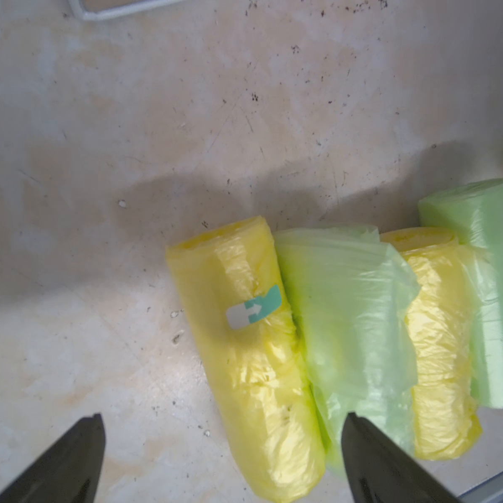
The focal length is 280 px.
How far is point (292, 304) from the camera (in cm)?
13.3
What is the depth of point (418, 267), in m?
0.14
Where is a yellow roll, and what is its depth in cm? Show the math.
Location: (441, 313)
Endpoints: (426, 227), (463, 453)
Size in the image = sqrt((463 - 426)^2 + (453 - 227)^2) = 229 px
True size ≈ 12.8 cm
Depth = focal length * true size / size in the image = 280 * 12.8 / 229 = 15.7 cm
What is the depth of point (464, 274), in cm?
14.6
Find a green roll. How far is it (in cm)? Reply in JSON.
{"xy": [478, 208], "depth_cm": 14.9}
